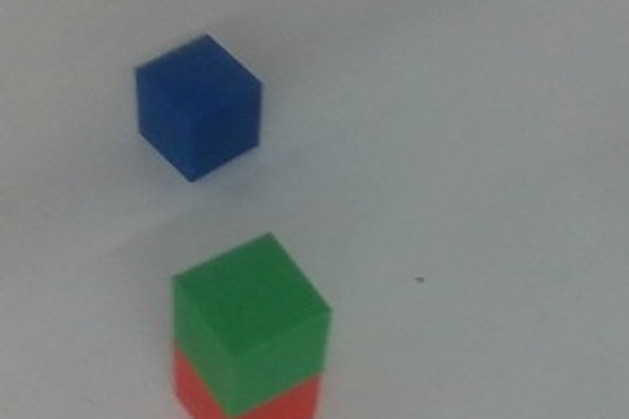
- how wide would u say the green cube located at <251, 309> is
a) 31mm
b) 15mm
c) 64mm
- c) 64mm
